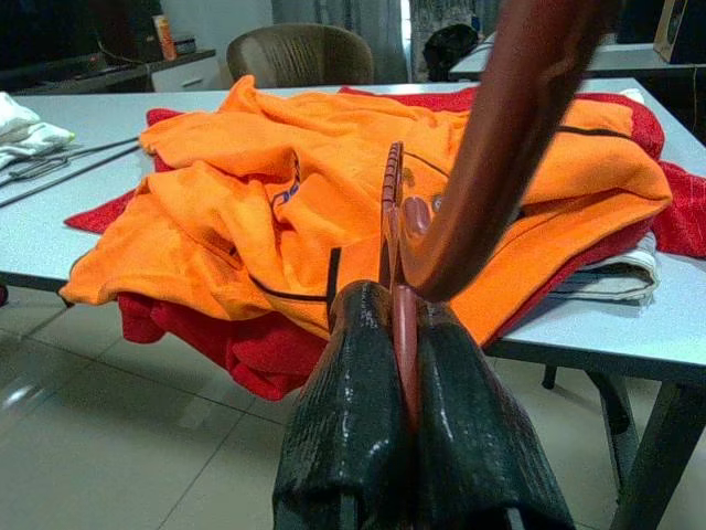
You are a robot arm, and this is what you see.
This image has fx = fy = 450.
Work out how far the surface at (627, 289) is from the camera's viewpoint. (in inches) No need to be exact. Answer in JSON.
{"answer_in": 11}

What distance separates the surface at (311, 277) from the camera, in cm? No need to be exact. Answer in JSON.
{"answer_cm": 26}

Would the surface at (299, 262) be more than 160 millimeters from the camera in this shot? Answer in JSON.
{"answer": true}

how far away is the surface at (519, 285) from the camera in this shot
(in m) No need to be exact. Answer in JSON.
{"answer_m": 0.26}

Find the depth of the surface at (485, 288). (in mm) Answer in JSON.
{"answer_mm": 265}

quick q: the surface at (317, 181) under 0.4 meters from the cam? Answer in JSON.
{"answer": true}

